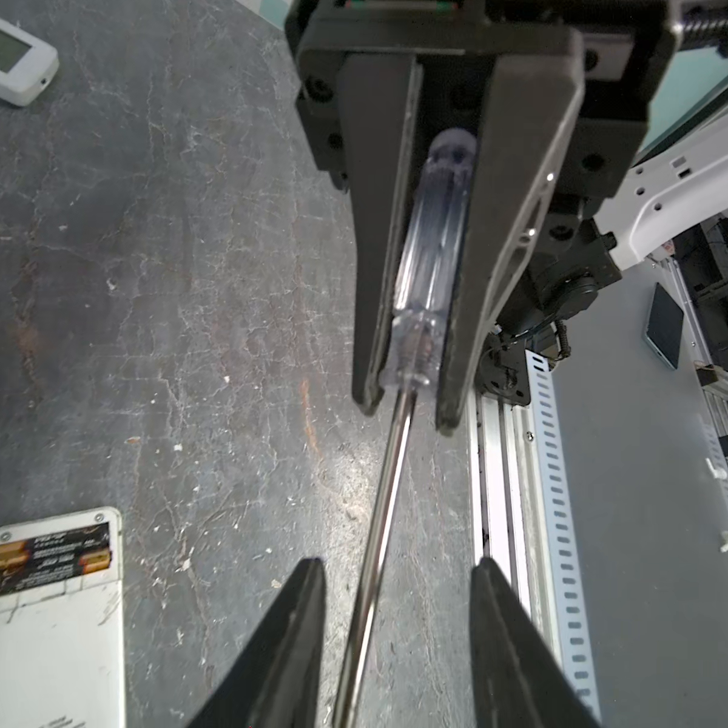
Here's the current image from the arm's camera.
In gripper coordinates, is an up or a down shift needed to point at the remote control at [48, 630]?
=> down
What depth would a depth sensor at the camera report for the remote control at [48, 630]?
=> 187 mm
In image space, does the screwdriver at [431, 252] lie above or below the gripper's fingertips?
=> above
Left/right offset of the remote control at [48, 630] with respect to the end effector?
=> left by 158 mm
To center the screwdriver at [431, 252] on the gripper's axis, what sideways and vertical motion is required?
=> right by 10 mm; up by 63 mm
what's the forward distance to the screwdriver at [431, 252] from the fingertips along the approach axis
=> 38 mm
